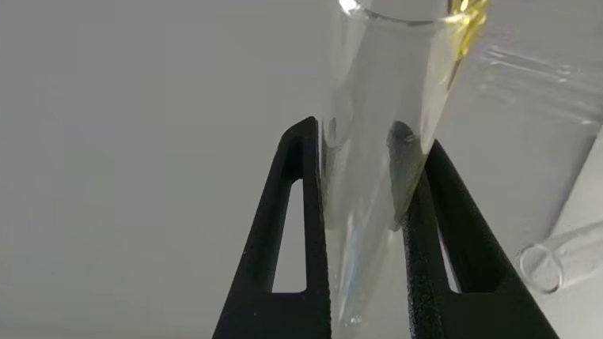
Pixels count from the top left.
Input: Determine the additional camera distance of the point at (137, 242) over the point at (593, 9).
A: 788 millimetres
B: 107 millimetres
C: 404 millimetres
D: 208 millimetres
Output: B
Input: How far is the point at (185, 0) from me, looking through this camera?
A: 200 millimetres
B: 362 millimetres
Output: B
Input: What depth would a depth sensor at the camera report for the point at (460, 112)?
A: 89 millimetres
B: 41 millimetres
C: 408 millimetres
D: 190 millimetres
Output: C
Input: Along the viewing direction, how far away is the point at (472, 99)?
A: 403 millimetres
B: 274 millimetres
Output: A
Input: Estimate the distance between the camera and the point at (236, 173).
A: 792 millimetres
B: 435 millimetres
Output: B
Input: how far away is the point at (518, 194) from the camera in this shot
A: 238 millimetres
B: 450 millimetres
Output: B
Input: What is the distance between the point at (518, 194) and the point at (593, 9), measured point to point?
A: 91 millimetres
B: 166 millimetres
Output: B
